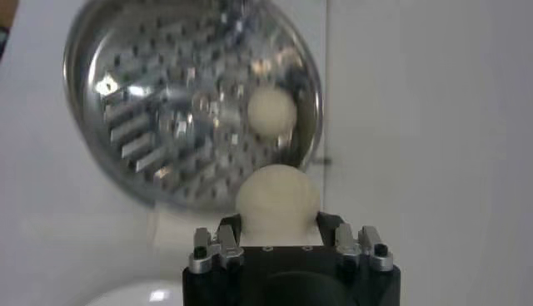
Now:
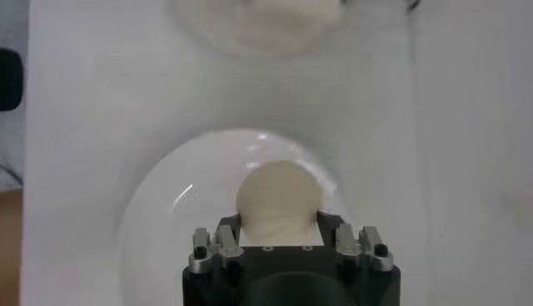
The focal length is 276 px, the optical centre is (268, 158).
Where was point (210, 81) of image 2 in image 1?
[135, 228]
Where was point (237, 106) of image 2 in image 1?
[158, 250]
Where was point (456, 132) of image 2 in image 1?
hidden
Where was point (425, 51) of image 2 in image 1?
[332, 201]
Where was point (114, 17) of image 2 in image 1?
[54, 169]
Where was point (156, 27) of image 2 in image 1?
[93, 178]
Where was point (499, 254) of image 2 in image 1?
out of view
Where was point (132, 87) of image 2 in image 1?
[57, 235]
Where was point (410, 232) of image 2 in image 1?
out of view
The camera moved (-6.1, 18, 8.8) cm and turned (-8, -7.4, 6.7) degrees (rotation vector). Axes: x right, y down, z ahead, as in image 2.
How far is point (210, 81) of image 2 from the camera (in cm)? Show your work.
Same point in image 1: (135, 228)
Lens distortion: small
Without the rotation = (135, 228) rotated by (8, 7.4, -6.7) degrees = (186, 198)
Parallax in y = 198 - 81 = 117 px
Pixels from centre = 198 - 158 = 40 px
Depth = (focal length * move down - pixels from centre * move ahead) / parallax = (276 * 18 - 40 * 8.8) / 117 = (4968 - 352) / 117 = 4616 / 117 = 39.5 cm
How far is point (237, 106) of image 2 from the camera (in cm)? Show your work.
Same point in image 1: (158, 250)
Lens distortion: small
Without the rotation = (158, 250) rotated by (8, 7.4, -6.7) degrees = (209, 215)
Parallax in y = 215 - 106 = 109 px
Pixels from centre = 215 - 158 = 57 px
Depth = (focal length * move down - pixels from centre * move ahead) / parallax = (276 * 18 - 57 * 8.8) / 109 = (4968 - 501.6) / 109 = 4466.4 / 109 = 41.0 cm
